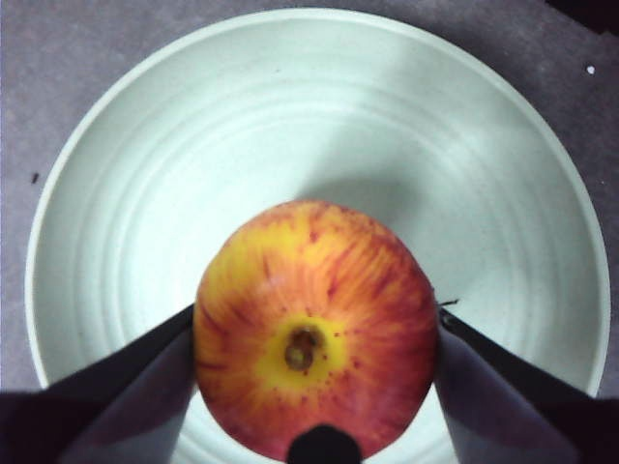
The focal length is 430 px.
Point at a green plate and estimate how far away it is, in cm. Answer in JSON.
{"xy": [145, 193], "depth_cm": 16.7}
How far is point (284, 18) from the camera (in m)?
0.142
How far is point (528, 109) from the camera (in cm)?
14.0
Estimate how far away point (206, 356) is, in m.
0.103
